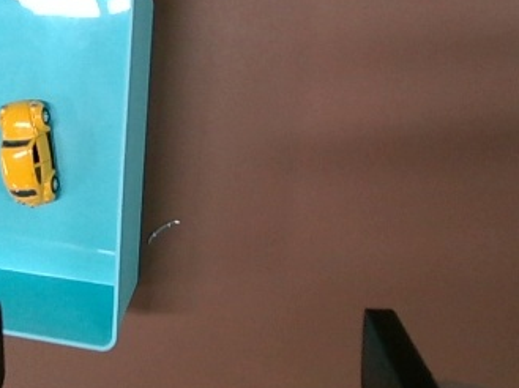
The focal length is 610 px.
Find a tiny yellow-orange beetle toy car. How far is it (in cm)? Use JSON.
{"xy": [26, 150], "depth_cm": 58.7}
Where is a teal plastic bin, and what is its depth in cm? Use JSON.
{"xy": [126, 138], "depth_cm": 52.1}
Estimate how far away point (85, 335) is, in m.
0.543
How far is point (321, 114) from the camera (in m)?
0.577
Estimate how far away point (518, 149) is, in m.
0.558
